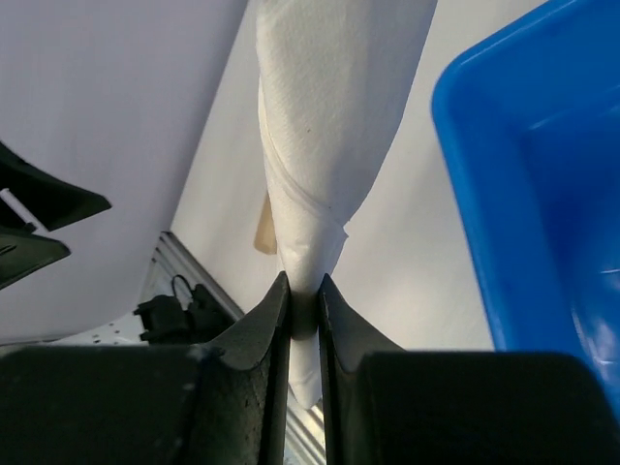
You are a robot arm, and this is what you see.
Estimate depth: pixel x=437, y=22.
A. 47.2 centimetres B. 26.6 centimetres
A

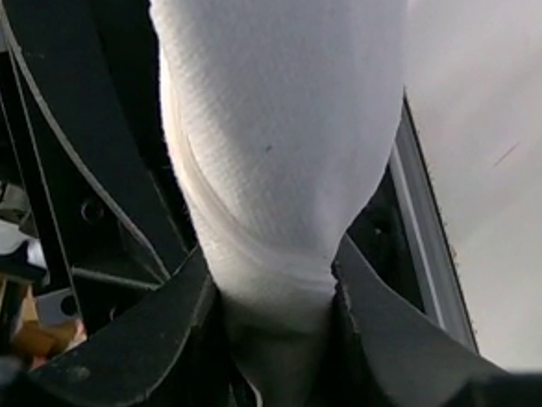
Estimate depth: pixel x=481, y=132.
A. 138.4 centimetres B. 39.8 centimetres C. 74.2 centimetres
B

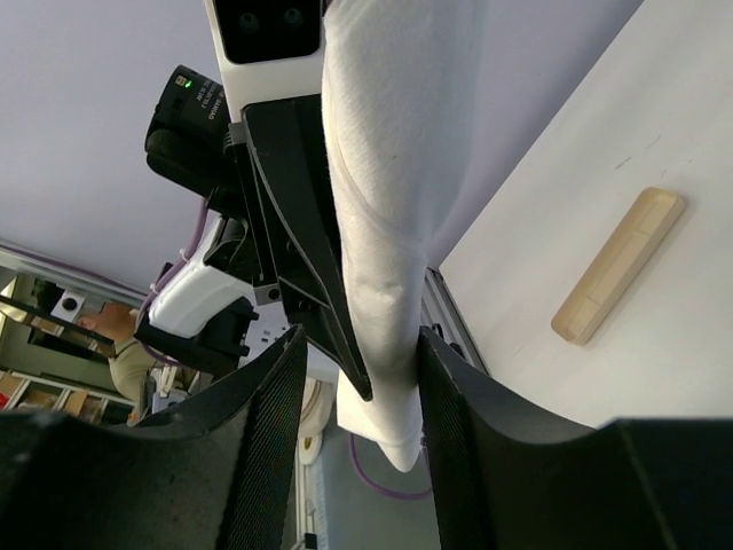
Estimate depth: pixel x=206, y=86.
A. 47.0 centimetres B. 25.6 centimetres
B

